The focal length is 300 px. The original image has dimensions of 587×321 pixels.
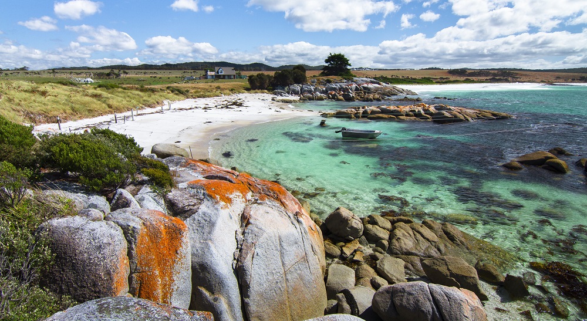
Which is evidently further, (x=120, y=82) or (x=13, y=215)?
(x=120, y=82)

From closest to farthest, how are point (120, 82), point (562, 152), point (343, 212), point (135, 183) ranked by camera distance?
1. point (135, 183)
2. point (343, 212)
3. point (562, 152)
4. point (120, 82)

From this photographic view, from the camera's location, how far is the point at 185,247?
5816 mm

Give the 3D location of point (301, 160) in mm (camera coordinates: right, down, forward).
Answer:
(558, 0, 20766)

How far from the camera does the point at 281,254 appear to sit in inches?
271

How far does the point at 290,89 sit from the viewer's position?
3014 inches

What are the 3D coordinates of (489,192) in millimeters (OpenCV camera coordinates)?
(9991, 1648, 15062)

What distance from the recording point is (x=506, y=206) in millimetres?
13461

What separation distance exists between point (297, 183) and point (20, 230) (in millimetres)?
12503

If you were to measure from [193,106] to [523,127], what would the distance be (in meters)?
43.5

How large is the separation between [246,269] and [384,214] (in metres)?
8.08

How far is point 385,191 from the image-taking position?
49.9 feet

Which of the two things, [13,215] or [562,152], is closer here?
[13,215]

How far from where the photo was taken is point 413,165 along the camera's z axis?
1992 centimetres

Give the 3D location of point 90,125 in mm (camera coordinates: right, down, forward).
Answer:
(-17845, -3047, 25969)

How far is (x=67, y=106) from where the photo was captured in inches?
1145

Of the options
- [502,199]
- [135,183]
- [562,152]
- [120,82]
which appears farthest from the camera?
[120,82]

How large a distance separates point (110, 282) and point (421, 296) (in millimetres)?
5866

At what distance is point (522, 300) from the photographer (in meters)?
7.92

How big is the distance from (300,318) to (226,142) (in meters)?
19.9

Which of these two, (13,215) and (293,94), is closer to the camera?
(13,215)

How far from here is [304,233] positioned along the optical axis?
7.94 m

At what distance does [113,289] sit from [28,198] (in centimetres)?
269
